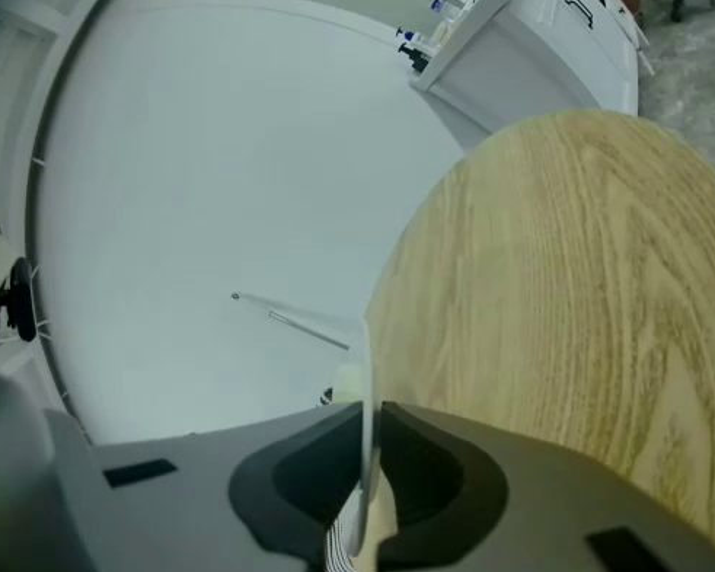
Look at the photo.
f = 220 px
With the spot at pixel 444,182 as zero, what's the depth of the spot at pixel 293,122?
Answer: 13.3 inches
The spot at pixel 281,299 vs the spot at pixel 487,160, which is nearer the lens?
Answer: the spot at pixel 487,160
Tell me the distance from the viewpoint to the spot at pixel 351,143.
Answer: 27.7 inches
Find the distance between the spot at pixel 194,216 and the camera.
Answer: 28.6 inches
the camera and the spot at pixel 179,237 more than 20 inches apart?
Answer: yep
